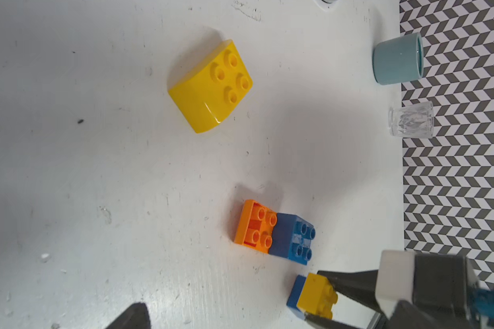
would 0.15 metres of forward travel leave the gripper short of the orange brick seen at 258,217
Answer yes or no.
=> no
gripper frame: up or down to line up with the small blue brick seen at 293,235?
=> down
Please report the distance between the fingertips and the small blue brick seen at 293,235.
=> 12.1 centimetres
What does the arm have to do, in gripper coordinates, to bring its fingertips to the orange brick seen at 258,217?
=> right by 0.5 centimetres, down by 4.5 centimetres, forward by 10.0 centimetres
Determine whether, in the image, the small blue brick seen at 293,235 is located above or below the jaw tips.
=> above
